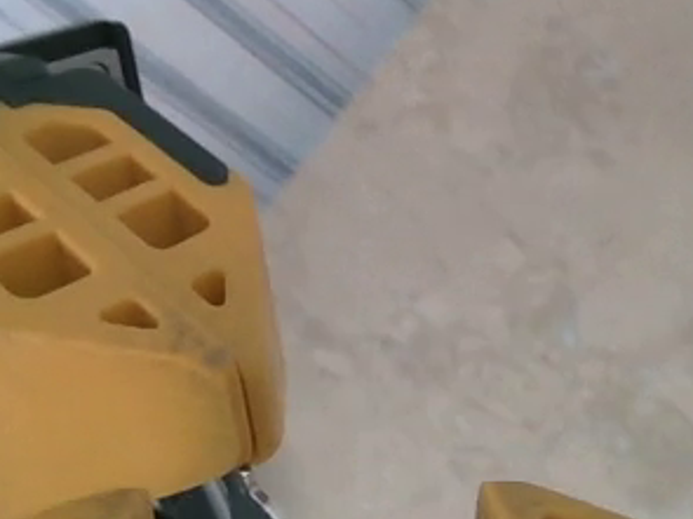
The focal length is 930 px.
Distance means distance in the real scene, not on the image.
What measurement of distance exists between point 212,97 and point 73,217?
2.152 ft

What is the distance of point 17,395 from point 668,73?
1.507ft

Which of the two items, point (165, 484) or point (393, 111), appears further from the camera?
point (393, 111)

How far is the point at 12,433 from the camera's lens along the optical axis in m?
0.107

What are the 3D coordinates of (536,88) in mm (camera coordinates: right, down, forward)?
(117, -106, 571)

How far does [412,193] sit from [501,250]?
0.106 metres

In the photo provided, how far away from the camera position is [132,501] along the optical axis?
0.088 m

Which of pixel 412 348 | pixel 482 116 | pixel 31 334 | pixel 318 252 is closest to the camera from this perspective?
pixel 31 334

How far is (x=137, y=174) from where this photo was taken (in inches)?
5.16

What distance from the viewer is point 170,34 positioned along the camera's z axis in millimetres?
723

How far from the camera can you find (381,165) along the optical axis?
0.655 metres

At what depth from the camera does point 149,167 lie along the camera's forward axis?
0.130 metres

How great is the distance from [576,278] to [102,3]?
0.426m

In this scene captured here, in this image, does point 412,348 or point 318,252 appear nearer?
point 412,348

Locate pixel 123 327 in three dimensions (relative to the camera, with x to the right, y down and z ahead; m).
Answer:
(-0.025, 0.008, 0.104)

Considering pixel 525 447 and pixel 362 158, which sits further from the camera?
pixel 362 158

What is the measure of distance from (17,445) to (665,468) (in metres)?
0.336

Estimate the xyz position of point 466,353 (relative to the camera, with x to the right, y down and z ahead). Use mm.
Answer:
(64, 50, 505)

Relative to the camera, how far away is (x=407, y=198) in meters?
0.615

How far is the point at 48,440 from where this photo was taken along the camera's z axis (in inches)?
4.23

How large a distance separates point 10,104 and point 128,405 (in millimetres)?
58

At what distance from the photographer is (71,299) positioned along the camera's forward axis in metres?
0.107

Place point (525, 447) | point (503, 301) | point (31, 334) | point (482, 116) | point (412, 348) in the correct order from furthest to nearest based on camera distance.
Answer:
point (482, 116)
point (412, 348)
point (503, 301)
point (525, 447)
point (31, 334)
